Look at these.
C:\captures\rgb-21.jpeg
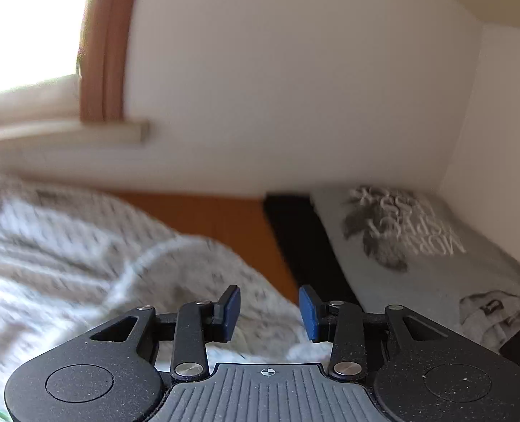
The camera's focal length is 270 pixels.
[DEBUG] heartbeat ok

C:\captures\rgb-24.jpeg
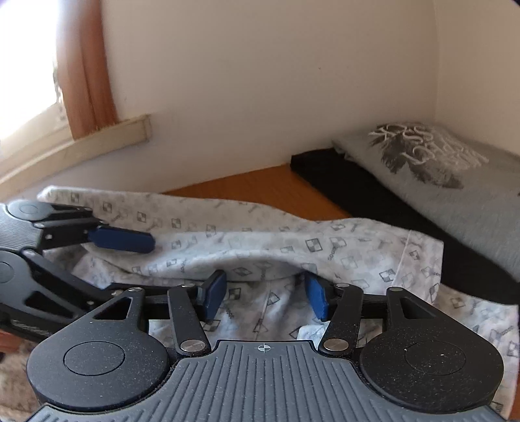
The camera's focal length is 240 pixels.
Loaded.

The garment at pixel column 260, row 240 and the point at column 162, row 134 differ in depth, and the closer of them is the garment at pixel column 260, row 240.
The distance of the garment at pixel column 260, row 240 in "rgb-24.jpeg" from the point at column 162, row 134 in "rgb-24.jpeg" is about 9 inches.
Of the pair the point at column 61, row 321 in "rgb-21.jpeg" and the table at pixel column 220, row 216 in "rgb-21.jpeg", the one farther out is the table at pixel column 220, row 216 in "rgb-21.jpeg".
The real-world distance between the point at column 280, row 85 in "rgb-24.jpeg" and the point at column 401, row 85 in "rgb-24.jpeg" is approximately 10 inches.
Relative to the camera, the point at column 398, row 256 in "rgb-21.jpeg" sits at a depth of 11 inches.
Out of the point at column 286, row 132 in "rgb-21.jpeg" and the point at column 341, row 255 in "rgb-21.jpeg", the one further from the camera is the point at column 286, row 132 in "rgb-21.jpeg".
